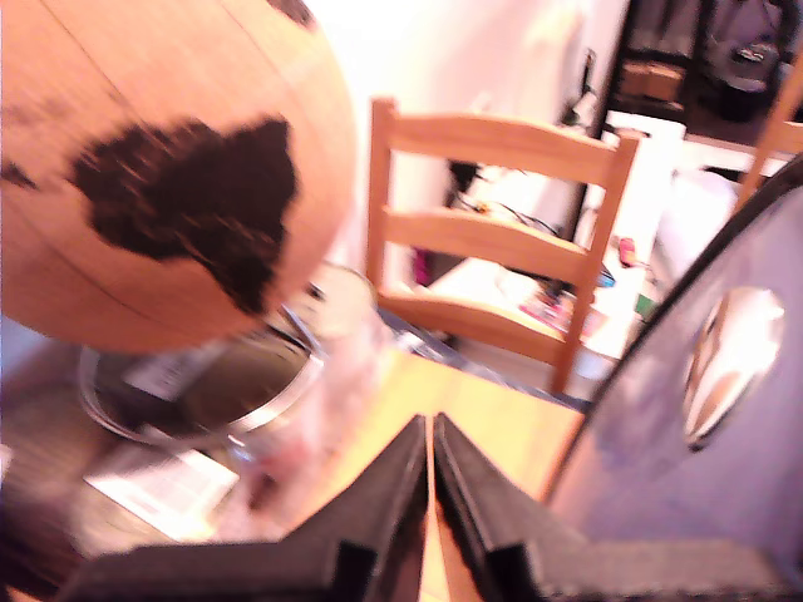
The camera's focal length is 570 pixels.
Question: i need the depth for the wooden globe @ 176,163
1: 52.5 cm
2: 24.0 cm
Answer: 2: 24.0 cm

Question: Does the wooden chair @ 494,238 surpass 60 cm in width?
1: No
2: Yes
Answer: 1: No

